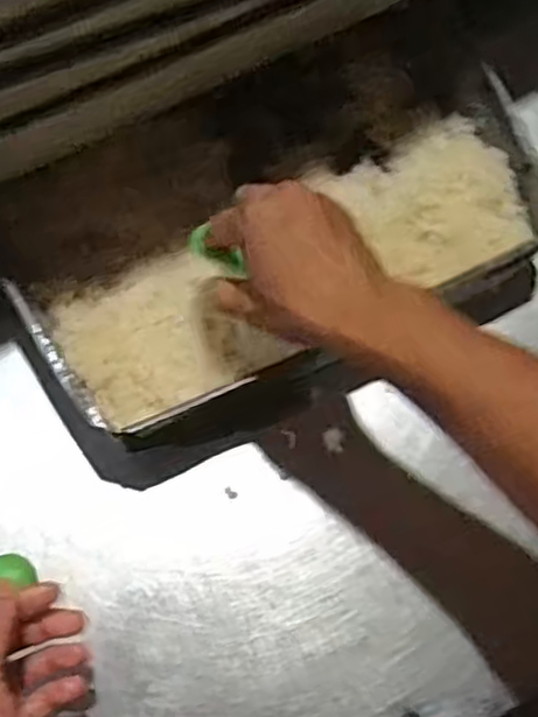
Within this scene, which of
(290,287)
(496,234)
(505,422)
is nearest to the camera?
(505,422)

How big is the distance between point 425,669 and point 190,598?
0.160m

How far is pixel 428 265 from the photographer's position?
597 millimetres

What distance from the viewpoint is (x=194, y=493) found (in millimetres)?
554

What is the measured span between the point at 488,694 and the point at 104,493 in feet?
0.928

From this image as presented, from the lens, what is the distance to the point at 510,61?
662 millimetres

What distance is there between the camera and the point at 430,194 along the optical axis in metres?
0.624

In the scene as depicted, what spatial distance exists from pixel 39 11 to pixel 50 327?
0.686 ft

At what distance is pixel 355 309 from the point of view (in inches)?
17.04

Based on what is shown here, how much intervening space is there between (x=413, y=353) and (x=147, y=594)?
0.821 ft

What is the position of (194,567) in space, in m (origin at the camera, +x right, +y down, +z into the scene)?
(-0.051, 0.143, 0.540)

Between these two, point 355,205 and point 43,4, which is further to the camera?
point 355,205

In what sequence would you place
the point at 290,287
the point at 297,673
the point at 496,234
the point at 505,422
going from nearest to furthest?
the point at 505,422 < the point at 290,287 < the point at 297,673 < the point at 496,234

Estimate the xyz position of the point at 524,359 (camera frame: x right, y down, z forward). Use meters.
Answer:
(0.126, 0.001, 0.408)

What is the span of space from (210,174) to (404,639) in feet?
1.193

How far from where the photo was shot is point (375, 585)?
54.6 centimetres

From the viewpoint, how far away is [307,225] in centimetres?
44.4

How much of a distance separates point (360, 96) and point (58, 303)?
289mm

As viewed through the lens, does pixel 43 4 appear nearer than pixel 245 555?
Yes

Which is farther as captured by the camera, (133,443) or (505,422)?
(133,443)

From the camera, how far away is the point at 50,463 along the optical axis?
549mm

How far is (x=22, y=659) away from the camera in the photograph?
44.8cm

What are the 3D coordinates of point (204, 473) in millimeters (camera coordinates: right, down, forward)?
(-45, 81, 558)
